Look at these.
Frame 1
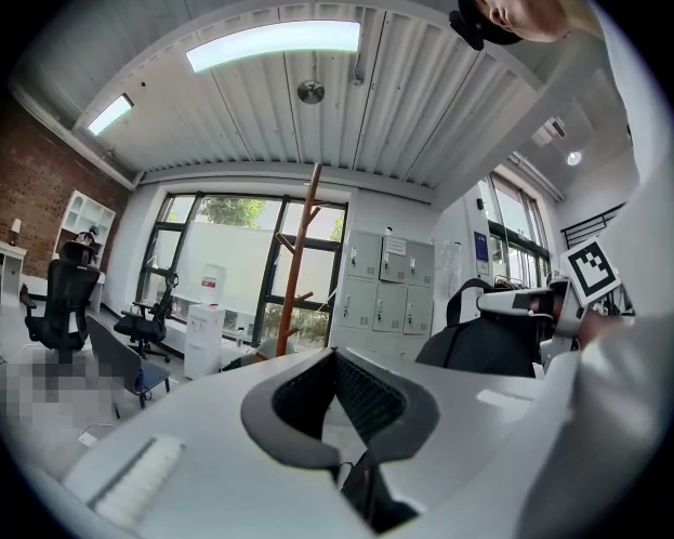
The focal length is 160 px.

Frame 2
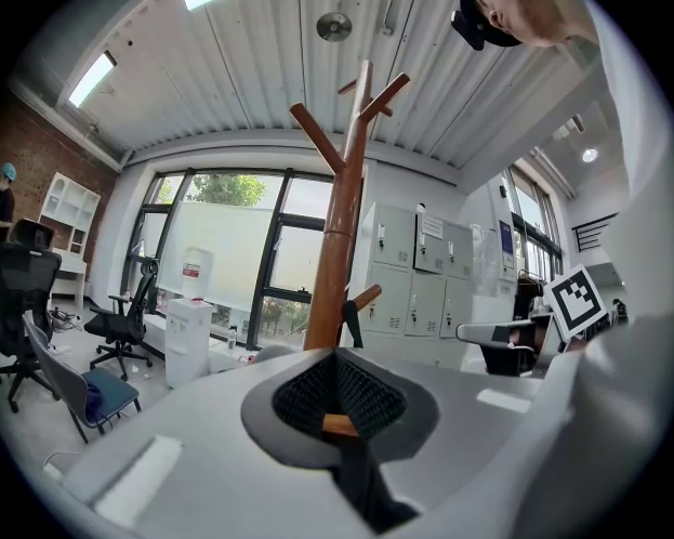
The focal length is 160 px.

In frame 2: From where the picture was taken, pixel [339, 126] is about 1.6 m away.
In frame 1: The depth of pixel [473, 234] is 2.3 m.
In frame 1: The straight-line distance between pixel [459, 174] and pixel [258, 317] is 3.3 m.
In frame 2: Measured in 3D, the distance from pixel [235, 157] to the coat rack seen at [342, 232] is 2.5 m.
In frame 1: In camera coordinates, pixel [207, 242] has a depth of 2.2 m.
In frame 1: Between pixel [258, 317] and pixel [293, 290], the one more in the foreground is pixel [293, 290].
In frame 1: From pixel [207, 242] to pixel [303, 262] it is 1.6 m.
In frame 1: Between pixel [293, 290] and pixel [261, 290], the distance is 1.7 m.
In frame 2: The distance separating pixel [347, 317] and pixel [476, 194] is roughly 2.9 m.
